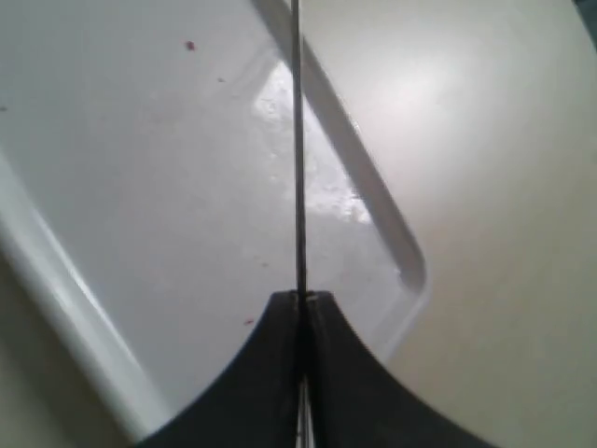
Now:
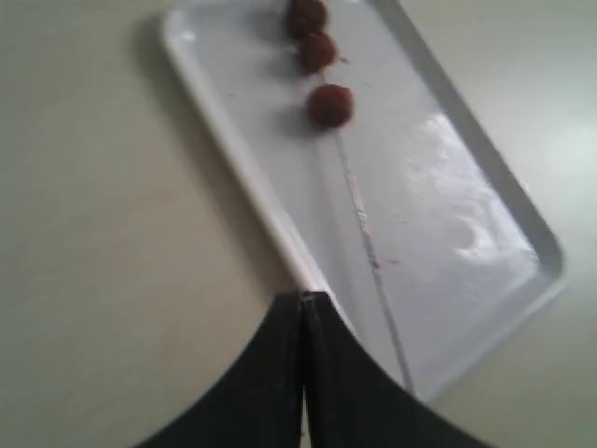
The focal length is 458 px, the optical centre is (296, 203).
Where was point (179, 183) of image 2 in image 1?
out of view
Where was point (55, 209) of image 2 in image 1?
out of view
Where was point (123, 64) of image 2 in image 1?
out of view
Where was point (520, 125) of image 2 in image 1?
[384, 115]
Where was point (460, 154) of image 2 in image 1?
[325, 159]
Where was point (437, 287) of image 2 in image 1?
hidden
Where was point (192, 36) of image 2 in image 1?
out of view
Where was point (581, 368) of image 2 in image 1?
[449, 384]
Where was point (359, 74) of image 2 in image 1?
[197, 56]
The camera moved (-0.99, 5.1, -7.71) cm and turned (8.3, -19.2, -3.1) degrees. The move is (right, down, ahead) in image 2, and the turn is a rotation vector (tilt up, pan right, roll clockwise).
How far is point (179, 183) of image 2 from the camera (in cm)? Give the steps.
In image 1: out of view, so can't triangulate
Depth by eye ≈ 25.2 cm
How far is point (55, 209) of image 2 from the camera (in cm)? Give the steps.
In image 1: out of view, so can't triangulate
Depth by eye ≈ 22.5 cm
